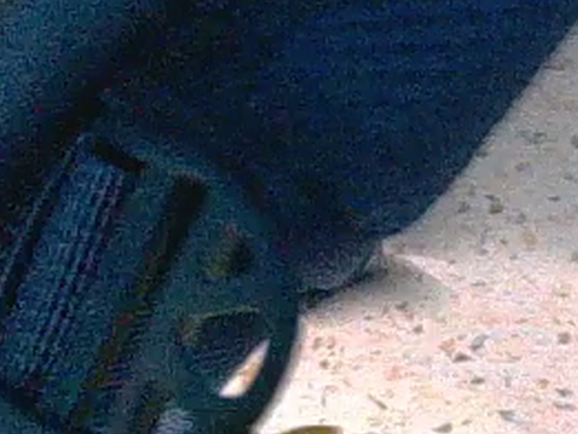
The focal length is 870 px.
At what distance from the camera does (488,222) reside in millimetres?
155

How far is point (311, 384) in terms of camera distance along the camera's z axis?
0.546 ft

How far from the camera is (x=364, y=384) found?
163 millimetres

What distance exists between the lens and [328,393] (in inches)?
6.50

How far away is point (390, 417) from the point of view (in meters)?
0.161

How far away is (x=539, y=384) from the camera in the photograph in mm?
152

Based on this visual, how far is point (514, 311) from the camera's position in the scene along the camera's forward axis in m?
0.153
